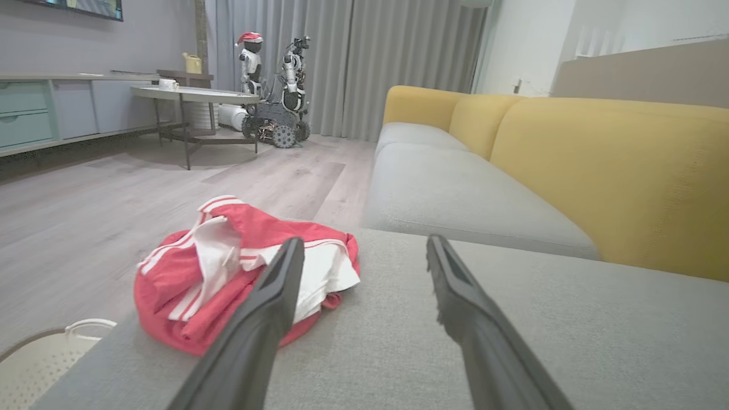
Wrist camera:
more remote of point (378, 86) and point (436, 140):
point (378, 86)
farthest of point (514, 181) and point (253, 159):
point (253, 159)
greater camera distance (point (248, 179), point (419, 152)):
point (248, 179)
